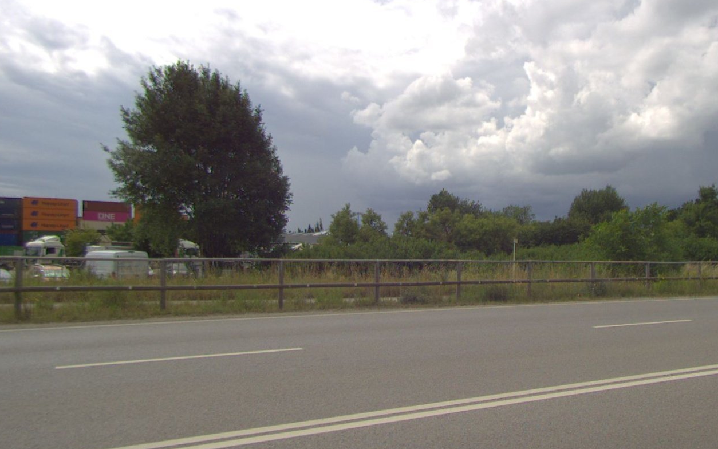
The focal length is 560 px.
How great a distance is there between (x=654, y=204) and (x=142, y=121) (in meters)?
28.2

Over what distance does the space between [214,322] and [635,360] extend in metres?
7.25

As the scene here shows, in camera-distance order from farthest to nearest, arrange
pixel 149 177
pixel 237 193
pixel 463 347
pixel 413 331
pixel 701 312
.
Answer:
pixel 237 193 > pixel 149 177 > pixel 701 312 > pixel 413 331 > pixel 463 347

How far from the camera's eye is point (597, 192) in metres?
71.8

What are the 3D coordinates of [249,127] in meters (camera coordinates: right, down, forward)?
(-6.65, -5.69, 35.95)

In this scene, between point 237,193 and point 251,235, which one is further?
point 237,193

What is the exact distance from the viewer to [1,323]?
10.1m

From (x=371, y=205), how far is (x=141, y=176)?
1524cm

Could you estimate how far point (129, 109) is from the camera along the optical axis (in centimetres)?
3683

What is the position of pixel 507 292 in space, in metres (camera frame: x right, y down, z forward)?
(4.37, 1.94, 16.26)

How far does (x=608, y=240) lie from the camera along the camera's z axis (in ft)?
81.2

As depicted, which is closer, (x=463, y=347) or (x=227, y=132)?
(x=463, y=347)

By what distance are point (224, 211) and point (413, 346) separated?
2704 centimetres

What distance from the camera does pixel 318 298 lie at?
1533 cm

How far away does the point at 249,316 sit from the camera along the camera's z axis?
443 inches

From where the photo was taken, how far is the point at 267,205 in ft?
118

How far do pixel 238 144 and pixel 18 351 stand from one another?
28.2 meters

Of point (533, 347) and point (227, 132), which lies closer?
point (533, 347)

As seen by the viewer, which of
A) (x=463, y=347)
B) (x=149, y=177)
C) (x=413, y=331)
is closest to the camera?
(x=463, y=347)

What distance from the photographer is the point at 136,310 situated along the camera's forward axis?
1175 centimetres

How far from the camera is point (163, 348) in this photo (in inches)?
320

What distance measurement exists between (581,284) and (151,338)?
1309 centimetres

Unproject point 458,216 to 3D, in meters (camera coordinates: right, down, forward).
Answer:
(9.32, -0.67, 52.22)
